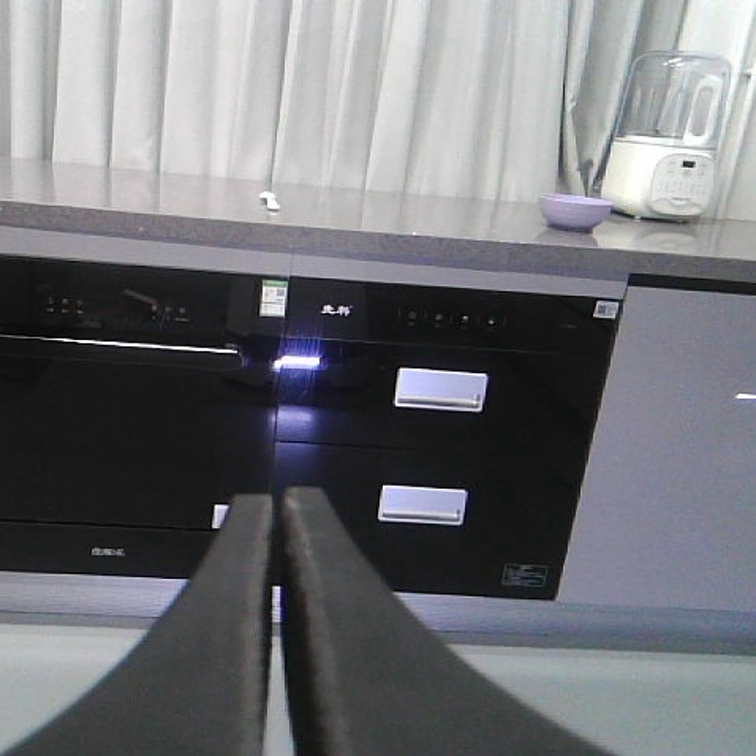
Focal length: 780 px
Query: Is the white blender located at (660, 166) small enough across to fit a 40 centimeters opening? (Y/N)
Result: Y
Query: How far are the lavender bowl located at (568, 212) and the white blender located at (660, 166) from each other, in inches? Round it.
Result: They're about 16 inches apart.
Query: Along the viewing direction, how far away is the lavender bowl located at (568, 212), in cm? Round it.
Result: 146 centimeters from the camera.
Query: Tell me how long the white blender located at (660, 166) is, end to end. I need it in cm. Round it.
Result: It's 37 centimeters long.
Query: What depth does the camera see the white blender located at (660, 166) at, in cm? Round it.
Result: I'd estimate 171 centimeters.
